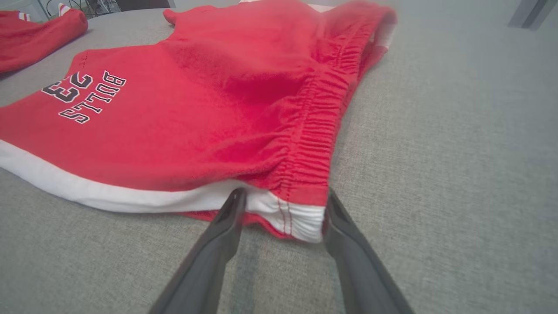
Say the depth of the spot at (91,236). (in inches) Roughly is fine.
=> around 5 in
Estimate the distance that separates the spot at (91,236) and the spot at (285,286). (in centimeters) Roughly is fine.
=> around 11 cm
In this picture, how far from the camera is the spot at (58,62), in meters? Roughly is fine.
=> around 0.27 m
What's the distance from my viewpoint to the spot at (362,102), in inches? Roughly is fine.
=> around 6 in
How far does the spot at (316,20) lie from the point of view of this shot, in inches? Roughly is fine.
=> around 7 in
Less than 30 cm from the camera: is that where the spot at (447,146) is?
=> yep
